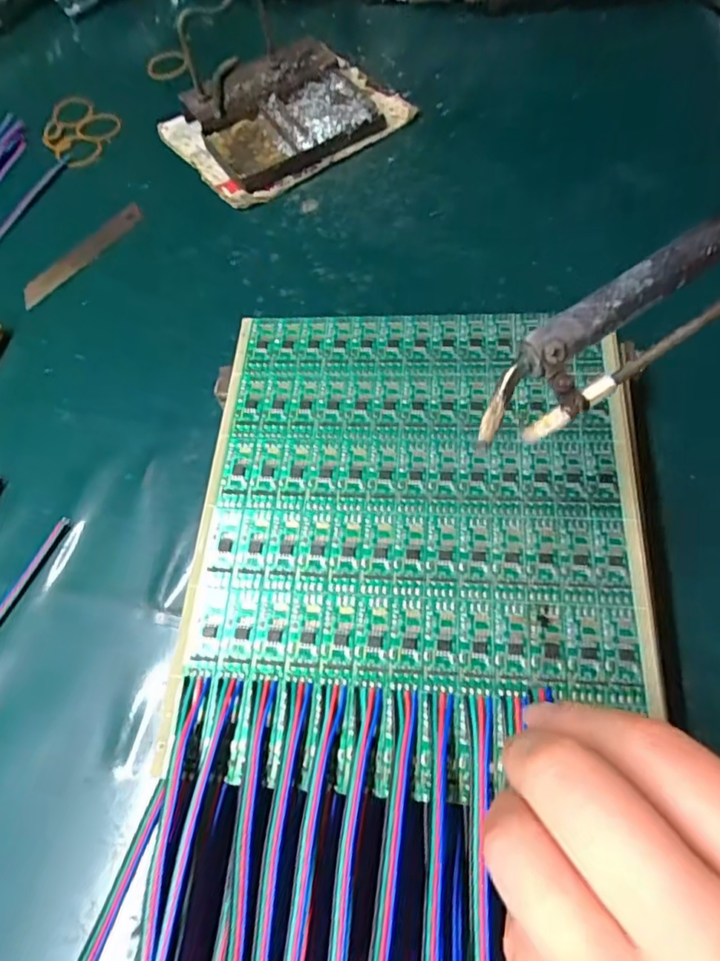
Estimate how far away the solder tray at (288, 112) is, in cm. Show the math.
Opposite edges: (157, 129), (418, 111)
Real span ≈ 18.2 cm
Span in pixels = √((418 - 157)² + (129 - 111)²) = 262 px
Focal length ≈ 590 px
Depth = focal length · real span / span in pixels = 590 · 18.2 / 262 = 41.0 cm
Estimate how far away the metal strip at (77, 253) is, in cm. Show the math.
Opposite edges: (23, 301), (140, 210)
Real span ≈ 9.5 cm
Span in pixels = √((140 - 23)² + (301 - 210)²) = 148 px
Depth = focal length · real span / span in pixels = 590 · 9.5 / 148 = 37.9 cm
